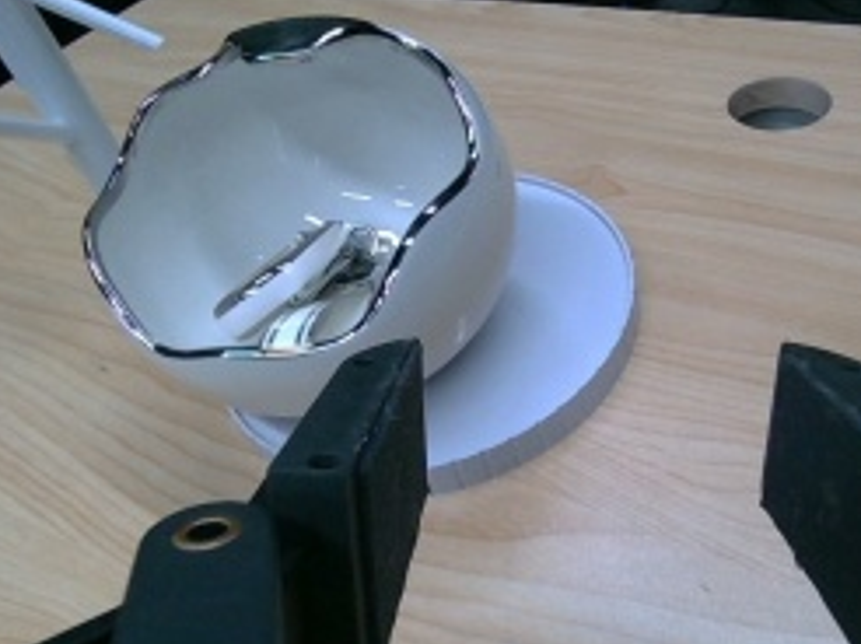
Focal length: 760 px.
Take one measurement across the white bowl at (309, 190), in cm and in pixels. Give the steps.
True size ≈ 12.5 cm
Edge pixels: (145, 343), (473, 97)
Apparent size = √((473 - 145)² + (343 - 97)²) = 410 px
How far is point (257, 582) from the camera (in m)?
0.061
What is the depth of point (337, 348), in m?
0.212
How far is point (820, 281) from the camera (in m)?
0.294
